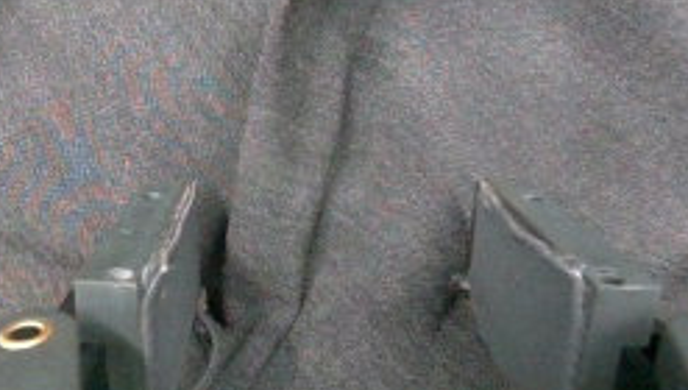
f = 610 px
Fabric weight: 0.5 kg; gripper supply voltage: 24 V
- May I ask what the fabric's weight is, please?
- The fabric's weight is given as 0.5 kg.
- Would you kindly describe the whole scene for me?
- A grey, slightly speckled fabric fills the view, with a raised fold running down it left of the middle. Two dark grey gripper fingers with worn edges reach in from the lower left and lower right, with an open gap between them. A brassy ring is visible in the bottom left corner.
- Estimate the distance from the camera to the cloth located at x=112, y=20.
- 13.8 cm
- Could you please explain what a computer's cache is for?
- A cache keeps frequently used data close at hand so that the computer can get to it faster.
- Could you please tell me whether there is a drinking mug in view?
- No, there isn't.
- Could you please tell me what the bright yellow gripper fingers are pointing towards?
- The gripper fingers are actually dark grey, and they point towards the grey fabric.
